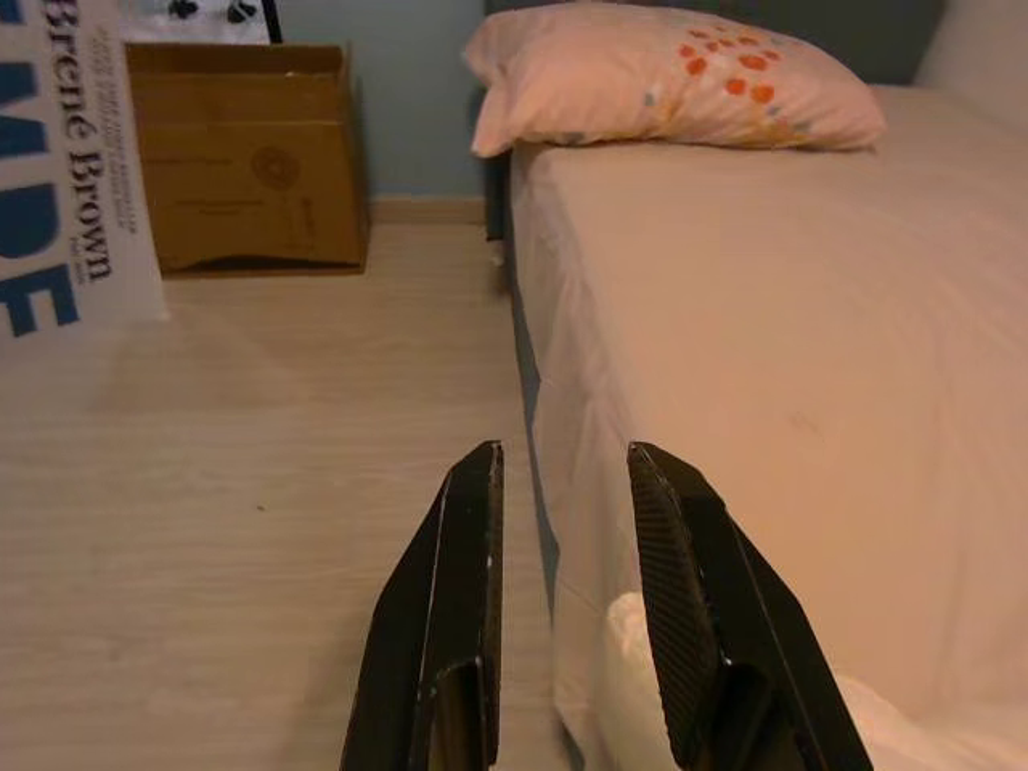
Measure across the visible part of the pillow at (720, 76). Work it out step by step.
True size ≈ 56.6 cm
Opposite edges: (481, 81), (854, 74)
Apparent size = √((854 - 481)² + (81 - 74)²) = 373 px
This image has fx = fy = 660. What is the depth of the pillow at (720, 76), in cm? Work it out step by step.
Depth = focal length × true size / apparent size = 660 × 56.6 / 373 = 100.2 cm
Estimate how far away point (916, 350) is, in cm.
59.5
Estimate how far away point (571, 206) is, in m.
0.803
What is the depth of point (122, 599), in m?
0.862
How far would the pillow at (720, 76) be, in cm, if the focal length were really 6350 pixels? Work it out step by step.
Depth = focal length × true size / apparent size = 6350 × 56.6 / 373 = 963.6 cm
